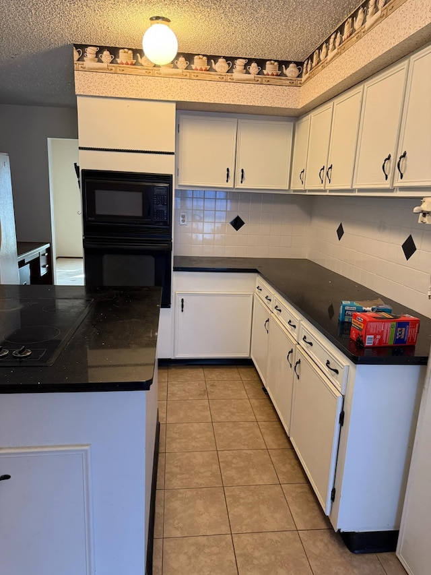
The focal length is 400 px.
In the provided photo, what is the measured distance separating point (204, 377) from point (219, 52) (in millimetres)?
2364

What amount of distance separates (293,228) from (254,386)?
151cm

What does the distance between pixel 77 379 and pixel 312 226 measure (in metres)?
2.92

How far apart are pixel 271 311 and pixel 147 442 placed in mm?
1446

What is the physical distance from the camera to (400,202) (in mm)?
2254

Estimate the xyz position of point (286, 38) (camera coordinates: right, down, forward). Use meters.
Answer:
(0.43, -1.50, 2.39)

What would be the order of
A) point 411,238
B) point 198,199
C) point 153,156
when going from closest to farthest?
point 411,238 → point 153,156 → point 198,199

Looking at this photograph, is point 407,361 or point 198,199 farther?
point 198,199

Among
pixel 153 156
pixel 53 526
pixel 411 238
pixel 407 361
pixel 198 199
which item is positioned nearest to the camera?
pixel 53 526

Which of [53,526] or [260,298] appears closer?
[53,526]

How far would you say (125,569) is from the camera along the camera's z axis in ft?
4.28

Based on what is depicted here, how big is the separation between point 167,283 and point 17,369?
1.91 meters

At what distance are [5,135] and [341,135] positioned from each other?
12.1 ft

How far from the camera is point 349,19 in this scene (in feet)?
6.83

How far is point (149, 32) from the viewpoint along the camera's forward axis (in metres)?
1.86

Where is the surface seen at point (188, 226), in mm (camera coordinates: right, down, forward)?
(-244, -548, 3557)

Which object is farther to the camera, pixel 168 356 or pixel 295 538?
pixel 168 356

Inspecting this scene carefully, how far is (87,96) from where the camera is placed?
273 centimetres

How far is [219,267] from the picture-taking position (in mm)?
3152

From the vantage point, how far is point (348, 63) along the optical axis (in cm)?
209

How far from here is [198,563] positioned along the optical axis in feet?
5.20

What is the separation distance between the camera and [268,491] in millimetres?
1996

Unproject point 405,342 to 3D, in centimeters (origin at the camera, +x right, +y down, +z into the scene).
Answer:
(76, 22, 158)
